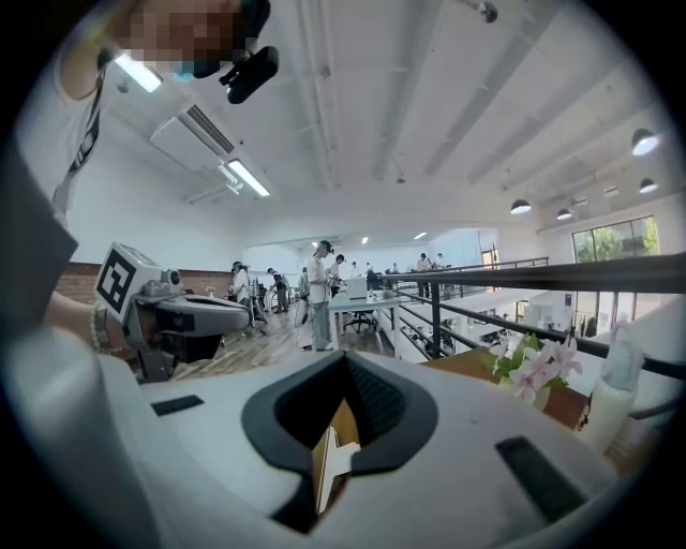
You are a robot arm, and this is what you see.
Query: Compute the depth of pixel (419, 184) in camera coordinates. I need it in m. Number only.
Result: 4.02
Query: Looking at this photo, is pixel (315, 194) or pixel (361, 248) farther from where the picture was taken?
Result: pixel (361, 248)
Query: I'd like to know which is nearer the camera: pixel (264, 347) or pixel (278, 243).
Result: pixel (264, 347)
Query: What's the z-distance of pixel (254, 273) from the camera? I need it in m. Number only.
Result: 4.52
